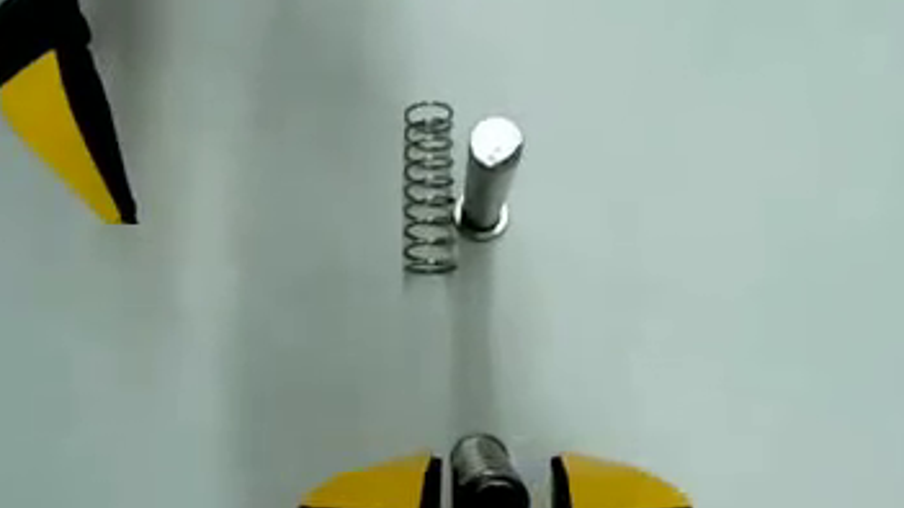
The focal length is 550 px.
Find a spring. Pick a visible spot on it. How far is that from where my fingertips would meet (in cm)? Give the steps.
Where the fingertips would meet: at (513, 450), depth ~ 12.5 cm
Spring: at (426, 156), depth ~ 17.3 cm
Forward = object depth - fingertip depth = 17.3 - 12.5 = 4.8 cm
Right of the fingertips ~ -2.7 cm
Down from the fingertips ~ -7.6 cm
Distance = sqrt(forward**2 + right**2 + down**2) = sqrt(4.8**2 + (-2.7)**2 + (-7.6)**2) = 9.4 cm
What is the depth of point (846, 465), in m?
0.15
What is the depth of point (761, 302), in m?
0.17
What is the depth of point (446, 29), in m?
0.19
